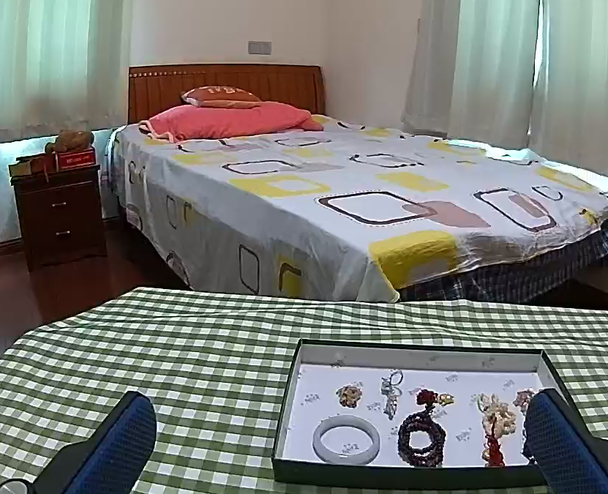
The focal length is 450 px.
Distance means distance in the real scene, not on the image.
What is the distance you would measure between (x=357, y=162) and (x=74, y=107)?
160.7cm

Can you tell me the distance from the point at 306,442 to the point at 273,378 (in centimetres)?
12.1

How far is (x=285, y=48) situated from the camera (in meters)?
2.881

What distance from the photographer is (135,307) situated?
75.1 cm

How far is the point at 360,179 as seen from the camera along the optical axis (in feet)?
4.227

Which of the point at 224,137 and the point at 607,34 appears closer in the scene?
the point at 607,34

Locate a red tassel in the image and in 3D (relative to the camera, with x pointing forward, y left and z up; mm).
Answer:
[494,452], at (408, -198, -215)

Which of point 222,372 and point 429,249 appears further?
point 429,249

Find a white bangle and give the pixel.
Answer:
(346, 442)

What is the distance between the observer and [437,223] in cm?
93.3

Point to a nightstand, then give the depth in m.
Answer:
[61, 215], 2.004 m

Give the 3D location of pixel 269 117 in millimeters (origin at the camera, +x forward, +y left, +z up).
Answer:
(2375, 192, 700)

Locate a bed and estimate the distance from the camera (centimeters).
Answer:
[342,208], 100.2 centimeters

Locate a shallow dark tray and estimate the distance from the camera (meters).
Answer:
[415,476], 0.365 meters

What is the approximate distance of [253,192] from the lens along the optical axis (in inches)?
42.69

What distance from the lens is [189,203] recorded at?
4.518 feet

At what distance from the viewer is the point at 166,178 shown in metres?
1.582

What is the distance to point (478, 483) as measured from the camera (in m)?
0.363

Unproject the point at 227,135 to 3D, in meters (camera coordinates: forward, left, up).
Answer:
(2.178, 0.381, 0.555)

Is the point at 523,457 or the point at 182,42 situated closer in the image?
the point at 523,457

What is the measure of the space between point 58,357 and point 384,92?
2.502 meters

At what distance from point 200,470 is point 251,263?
0.722 metres
